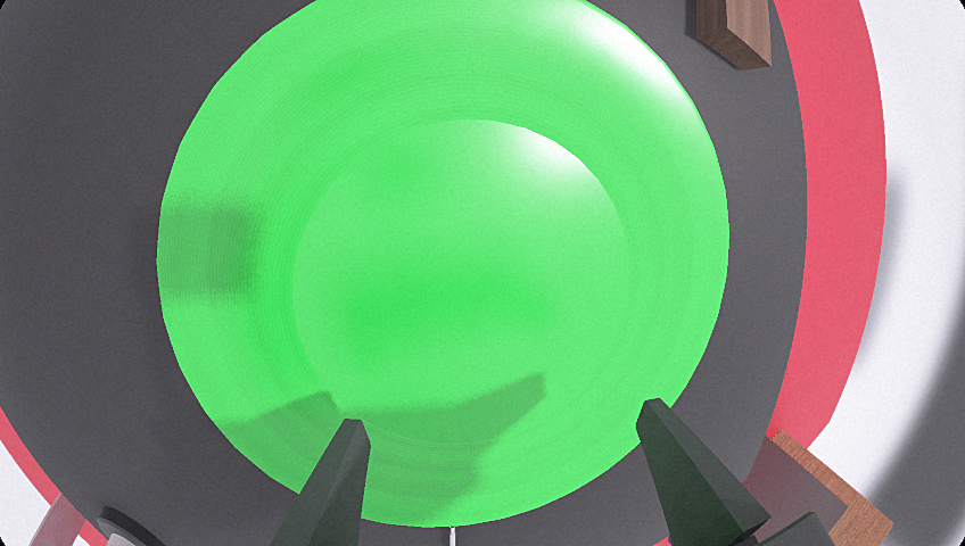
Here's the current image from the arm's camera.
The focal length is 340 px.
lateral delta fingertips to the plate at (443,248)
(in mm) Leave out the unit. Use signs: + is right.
-23

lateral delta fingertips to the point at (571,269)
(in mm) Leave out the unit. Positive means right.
+33

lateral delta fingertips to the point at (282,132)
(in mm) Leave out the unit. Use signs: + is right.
-78

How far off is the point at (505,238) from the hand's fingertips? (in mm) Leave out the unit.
75

